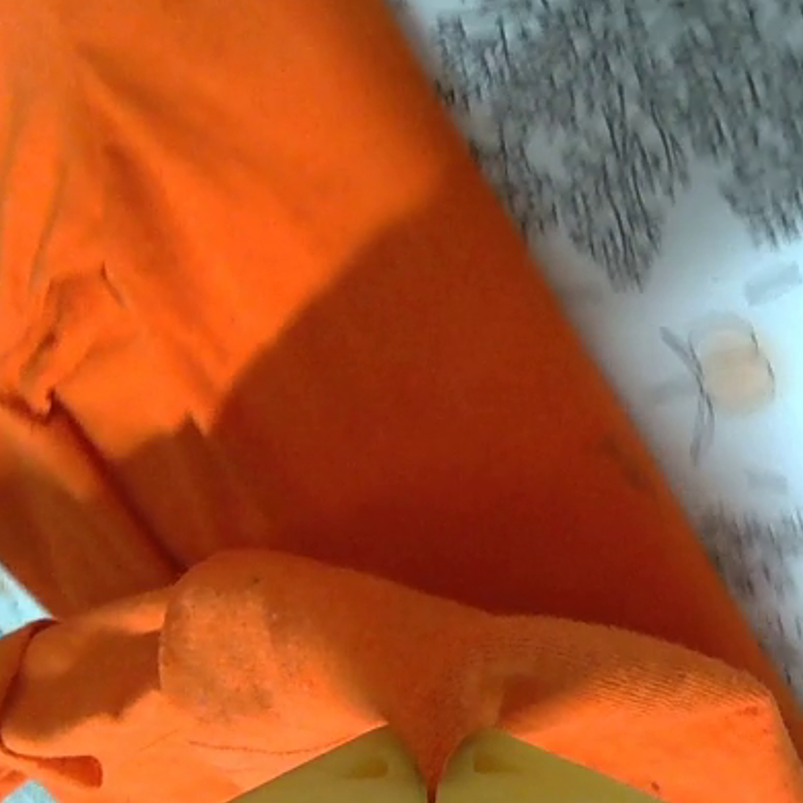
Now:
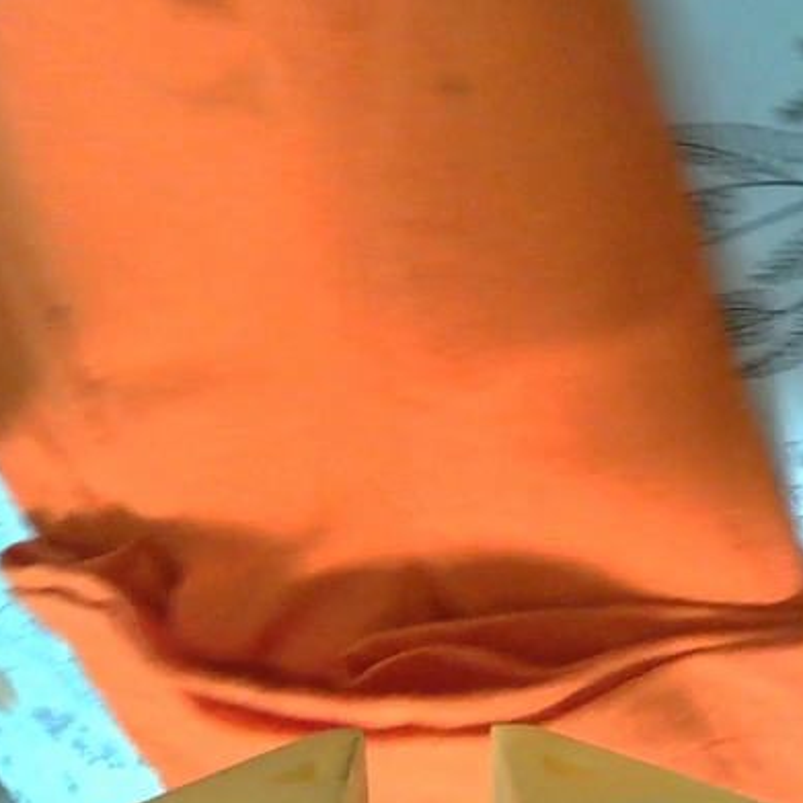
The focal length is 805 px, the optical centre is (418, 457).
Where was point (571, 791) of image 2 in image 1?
on the gripper
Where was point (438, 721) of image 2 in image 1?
out of view
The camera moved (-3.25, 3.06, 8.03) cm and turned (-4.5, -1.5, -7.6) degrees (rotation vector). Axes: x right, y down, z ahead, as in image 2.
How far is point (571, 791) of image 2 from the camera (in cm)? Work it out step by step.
In image 1: it moves with the camera, so can't triangulate
Estimated depth ~ 7.3 cm
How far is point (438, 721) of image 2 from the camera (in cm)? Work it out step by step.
In image 1: out of view, so can't triangulate
Estimated depth ~ 14.7 cm
